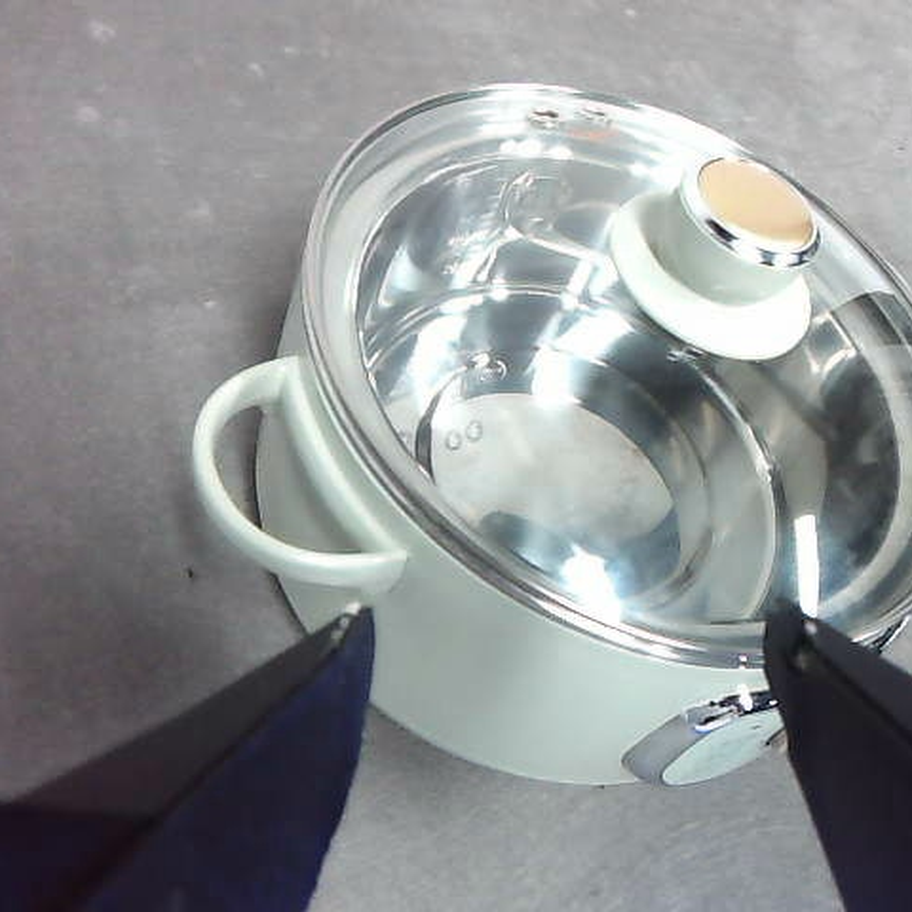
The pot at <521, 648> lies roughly 4.3 in from the fingertips.
